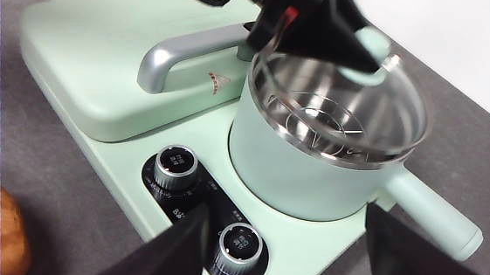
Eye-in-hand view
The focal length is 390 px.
At what distance from the camera does the lid at (86, 41) appear?
A: 356 mm
B: 659 mm
A
What move in the plane normal to the approach direction makes the tool tip face the lid at (86, 41) head-on?
A: 181 mm left; 12 mm up
B: 181 mm right; 12 mm up
A
